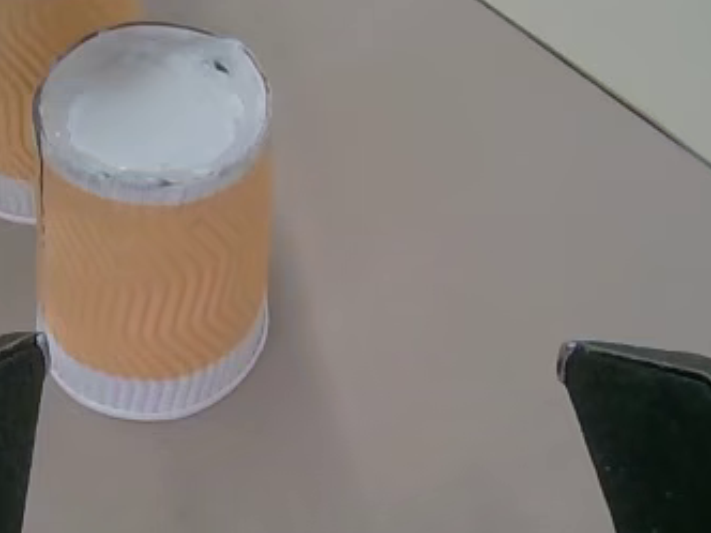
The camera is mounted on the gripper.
Farther one, the surface at (106,97) or the surface at (33,367)? Answer in a sentence.
Answer:
Of the surface at (106,97) and the surface at (33,367), the camera is farther from the surface at (106,97).
Identify whichever of the surface at (399,251) and the surface at (198,403) lies farther from the camera. Answer in a sentence.
Answer:
Of the surface at (399,251) and the surface at (198,403), the one sitting further away is the surface at (399,251).
how far away is the surface at (457,187) from the camera in this shot
A rough figure will do. Tell me briefly.
Answer:
The depth of the surface at (457,187) is 30 cm.
Does the camera see the surface at (399,16) from a shorter distance than the surface at (43,326)? (Y/N)
Answer:
N
The surface at (43,326) to the surface at (106,97), how far? A rough figure will do. Answer in a sentence.
Answer:
The real-world distance between the surface at (43,326) and the surface at (106,97) is approximately 8 cm.
